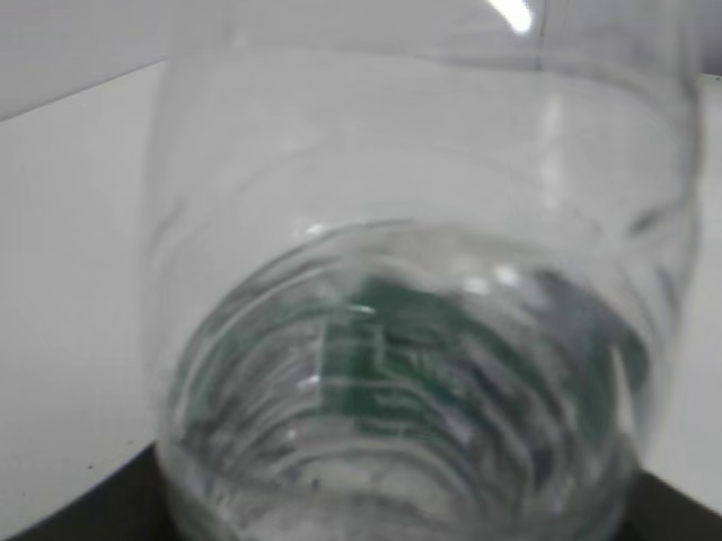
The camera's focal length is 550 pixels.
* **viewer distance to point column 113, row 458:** 16.0 cm
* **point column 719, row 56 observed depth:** 51.8 cm
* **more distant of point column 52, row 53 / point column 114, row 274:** Point column 52, row 53
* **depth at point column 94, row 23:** 50.0 cm
